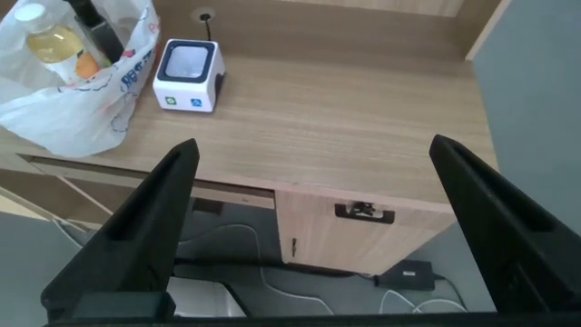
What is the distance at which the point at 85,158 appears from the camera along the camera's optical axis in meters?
0.48

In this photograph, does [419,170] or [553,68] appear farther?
[553,68]

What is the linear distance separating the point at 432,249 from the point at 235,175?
0.98 metres

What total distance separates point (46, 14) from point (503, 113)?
179.0cm

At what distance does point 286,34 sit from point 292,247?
0.54 meters

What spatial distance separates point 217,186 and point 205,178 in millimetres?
78

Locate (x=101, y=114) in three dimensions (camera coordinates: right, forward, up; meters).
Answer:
(-0.295, 0.457, 0.076)

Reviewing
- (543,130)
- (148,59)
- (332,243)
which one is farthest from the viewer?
(543,130)

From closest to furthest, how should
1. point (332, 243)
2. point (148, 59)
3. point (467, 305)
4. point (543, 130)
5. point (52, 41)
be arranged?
point (52, 41) < point (148, 59) < point (332, 243) < point (467, 305) < point (543, 130)

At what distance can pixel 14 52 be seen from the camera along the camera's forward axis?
0.45 meters

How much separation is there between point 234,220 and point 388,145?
810 millimetres

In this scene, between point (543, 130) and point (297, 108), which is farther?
point (543, 130)

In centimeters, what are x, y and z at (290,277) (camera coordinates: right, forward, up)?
(-0.2, 106.0, -40.4)

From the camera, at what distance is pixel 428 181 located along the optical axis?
46.4 cm

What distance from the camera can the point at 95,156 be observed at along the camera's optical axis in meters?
0.48

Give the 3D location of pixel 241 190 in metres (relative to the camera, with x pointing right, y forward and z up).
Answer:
(-0.091, 0.550, -0.048)

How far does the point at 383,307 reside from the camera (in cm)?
102.3

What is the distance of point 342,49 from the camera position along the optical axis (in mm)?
621

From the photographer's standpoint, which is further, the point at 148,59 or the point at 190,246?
the point at 190,246

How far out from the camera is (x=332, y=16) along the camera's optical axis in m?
0.68

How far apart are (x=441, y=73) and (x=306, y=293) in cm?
81.1

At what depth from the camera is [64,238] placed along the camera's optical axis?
112.3 centimetres

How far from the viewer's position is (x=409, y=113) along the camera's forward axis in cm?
53.3
